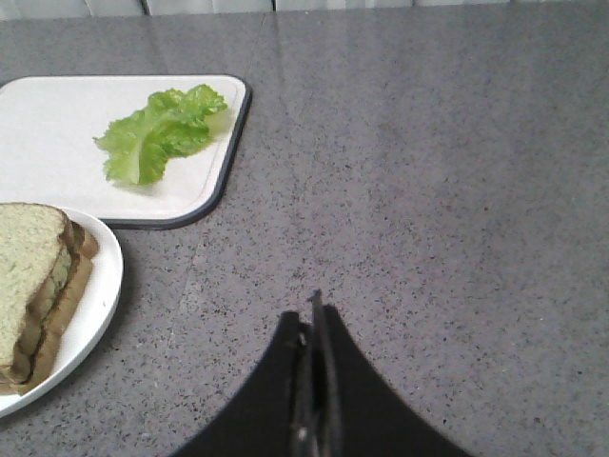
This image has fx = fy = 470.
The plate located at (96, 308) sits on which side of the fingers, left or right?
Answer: Left
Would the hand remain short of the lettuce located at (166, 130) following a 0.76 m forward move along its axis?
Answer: No
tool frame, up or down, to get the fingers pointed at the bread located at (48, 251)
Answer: Down
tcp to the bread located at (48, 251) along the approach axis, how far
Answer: 0.207 m
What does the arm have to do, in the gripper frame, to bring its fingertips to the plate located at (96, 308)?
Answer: 0.154 m to the left, then 0.112 m down, then 0.200 m forward
